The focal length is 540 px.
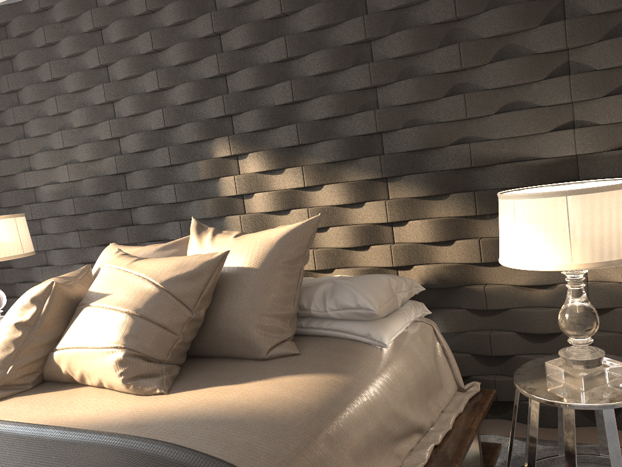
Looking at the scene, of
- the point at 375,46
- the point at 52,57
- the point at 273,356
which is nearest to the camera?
the point at 273,356

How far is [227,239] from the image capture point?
214cm

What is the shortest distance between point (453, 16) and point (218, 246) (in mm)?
1293

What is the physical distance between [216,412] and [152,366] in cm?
36

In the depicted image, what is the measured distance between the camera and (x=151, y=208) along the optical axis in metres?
3.08

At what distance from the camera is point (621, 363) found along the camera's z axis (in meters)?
1.64

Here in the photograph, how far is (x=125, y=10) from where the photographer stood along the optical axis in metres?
3.02

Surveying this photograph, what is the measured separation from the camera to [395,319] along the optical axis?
6.81 feet

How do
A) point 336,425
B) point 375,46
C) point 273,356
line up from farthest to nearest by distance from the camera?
point 375,46 > point 273,356 > point 336,425

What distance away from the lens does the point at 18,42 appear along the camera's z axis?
11.4 ft

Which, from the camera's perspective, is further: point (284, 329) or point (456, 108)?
point (456, 108)

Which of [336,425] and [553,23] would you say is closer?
[336,425]

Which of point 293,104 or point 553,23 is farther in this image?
point 293,104

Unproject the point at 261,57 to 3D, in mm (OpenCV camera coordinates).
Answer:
(-234, -840, 2632)

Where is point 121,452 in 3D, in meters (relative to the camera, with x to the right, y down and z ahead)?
(-0.44, 0.51, 1.33)

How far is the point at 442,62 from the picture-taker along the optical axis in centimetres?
217

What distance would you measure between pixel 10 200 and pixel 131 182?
3.36ft

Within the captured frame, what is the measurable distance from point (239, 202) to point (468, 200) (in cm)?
120

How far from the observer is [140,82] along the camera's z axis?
3039 mm

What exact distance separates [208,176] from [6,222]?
106cm

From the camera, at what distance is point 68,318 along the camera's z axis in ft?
6.67

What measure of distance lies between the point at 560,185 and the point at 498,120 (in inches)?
15.7

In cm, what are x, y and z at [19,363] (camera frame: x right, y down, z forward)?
(-99, 44, 198)
